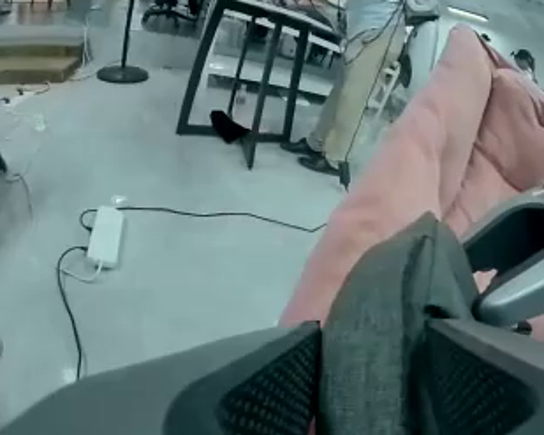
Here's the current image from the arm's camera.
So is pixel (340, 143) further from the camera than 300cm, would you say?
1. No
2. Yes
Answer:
1
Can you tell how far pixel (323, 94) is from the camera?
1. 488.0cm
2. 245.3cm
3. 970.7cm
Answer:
2
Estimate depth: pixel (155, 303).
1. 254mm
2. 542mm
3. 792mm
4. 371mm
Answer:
3
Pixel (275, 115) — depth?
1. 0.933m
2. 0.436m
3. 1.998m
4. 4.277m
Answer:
3
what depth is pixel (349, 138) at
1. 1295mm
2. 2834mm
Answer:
1
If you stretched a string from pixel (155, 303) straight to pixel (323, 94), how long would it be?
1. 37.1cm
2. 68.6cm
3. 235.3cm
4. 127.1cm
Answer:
3
